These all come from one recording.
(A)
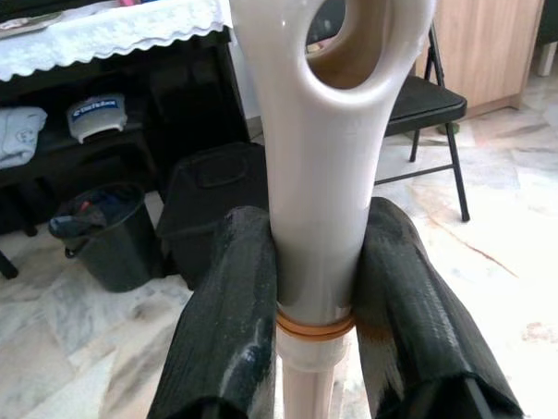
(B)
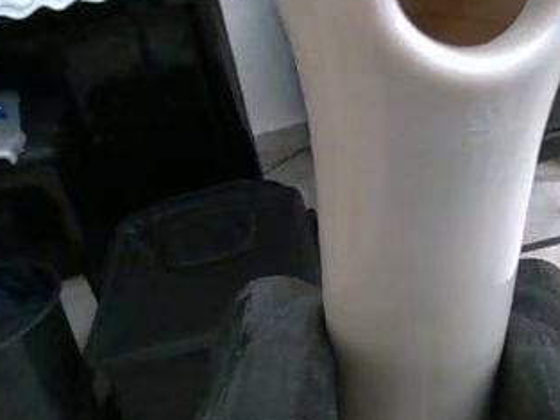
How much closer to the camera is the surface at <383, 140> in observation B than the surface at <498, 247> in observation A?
97.1 cm
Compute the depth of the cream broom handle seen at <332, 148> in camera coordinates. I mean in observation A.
around 6.3 cm
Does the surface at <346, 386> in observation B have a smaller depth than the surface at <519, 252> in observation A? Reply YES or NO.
YES
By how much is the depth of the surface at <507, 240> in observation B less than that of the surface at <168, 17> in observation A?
96.4 cm
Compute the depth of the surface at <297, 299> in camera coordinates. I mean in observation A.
around 8.7 cm
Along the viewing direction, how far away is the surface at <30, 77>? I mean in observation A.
around 103.5 cm
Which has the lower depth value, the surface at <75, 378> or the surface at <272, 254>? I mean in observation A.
the surface at <272, 254>
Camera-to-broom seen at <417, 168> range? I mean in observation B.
around 6.3 cm
